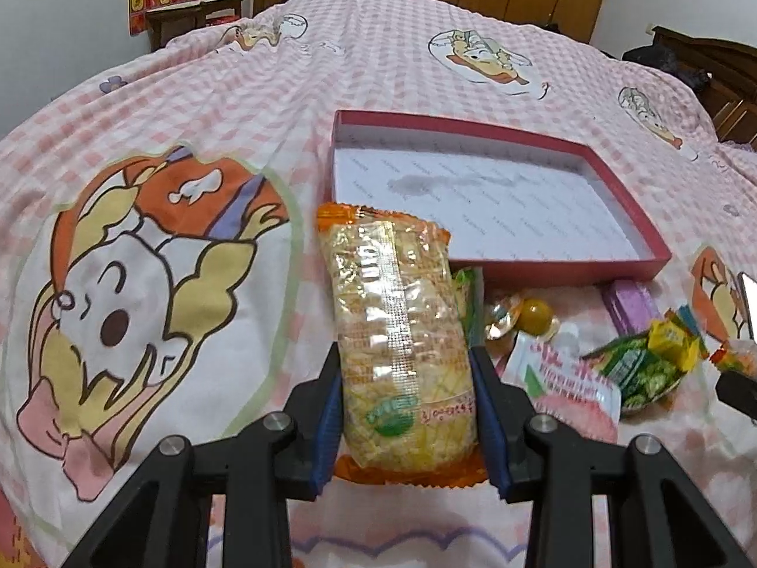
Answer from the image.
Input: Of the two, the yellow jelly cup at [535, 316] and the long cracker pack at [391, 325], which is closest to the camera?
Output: long cracker pack
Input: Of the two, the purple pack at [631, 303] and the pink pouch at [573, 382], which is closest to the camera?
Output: pink pouch
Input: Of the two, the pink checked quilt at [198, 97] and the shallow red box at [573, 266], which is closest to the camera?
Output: shallow red box
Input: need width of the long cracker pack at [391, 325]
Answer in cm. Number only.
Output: 3.9
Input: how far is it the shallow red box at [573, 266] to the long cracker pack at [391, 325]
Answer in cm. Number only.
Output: 16.8
